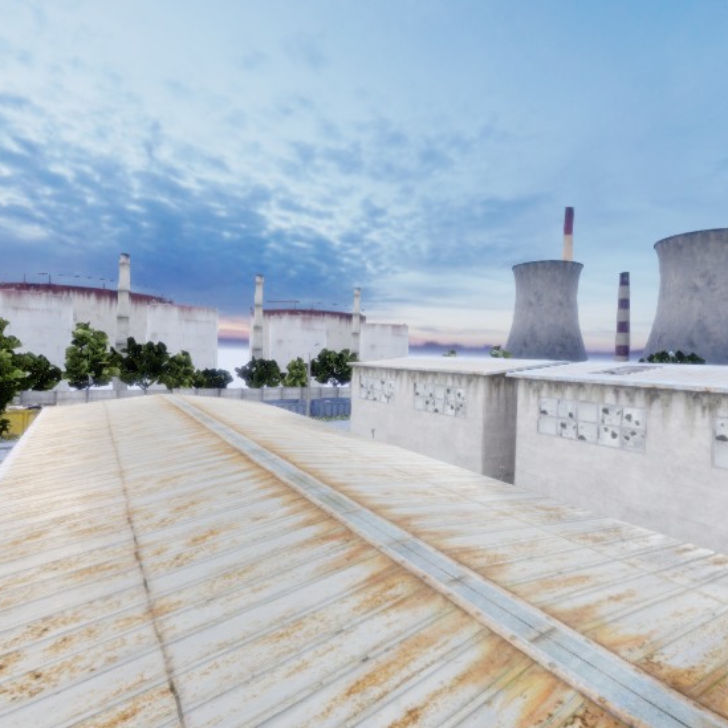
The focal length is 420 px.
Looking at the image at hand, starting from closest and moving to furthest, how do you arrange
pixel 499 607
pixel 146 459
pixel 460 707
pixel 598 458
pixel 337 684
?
pixel 460 707 → pixel 337 684 → pixel 499 607 → pixel 146 459 → pixel 598 458

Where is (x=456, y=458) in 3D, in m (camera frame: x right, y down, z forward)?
(6.32, 6.38, 28.31)

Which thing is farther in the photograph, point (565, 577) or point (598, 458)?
point (598, 458)

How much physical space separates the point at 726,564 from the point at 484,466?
62.2ft

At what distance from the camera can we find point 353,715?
4.03 metres

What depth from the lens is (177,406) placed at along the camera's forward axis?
23.7m

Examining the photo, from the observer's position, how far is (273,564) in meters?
6.79

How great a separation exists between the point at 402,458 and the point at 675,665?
11221 millimetres

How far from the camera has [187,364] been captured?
63.5 metres

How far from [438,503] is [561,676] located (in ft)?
18.5

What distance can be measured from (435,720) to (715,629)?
413 centimetres

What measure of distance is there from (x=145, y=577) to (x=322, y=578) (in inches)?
110

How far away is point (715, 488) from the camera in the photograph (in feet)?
52.7

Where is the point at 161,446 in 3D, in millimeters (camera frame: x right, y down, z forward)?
(-6892, 2840, 15027)

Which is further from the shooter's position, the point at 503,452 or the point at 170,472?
the point at 503,452

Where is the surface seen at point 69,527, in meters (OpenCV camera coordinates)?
(-5.84, 3.27, 8.90)

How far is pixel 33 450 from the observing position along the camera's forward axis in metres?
15.9

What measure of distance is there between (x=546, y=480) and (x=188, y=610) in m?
20.9

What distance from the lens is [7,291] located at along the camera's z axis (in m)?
70.0

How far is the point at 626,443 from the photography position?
3065 cm

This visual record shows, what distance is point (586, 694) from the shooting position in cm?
397

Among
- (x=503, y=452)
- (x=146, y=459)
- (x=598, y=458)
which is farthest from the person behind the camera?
(x=503, y=452)

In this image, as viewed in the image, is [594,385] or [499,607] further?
[594,385]
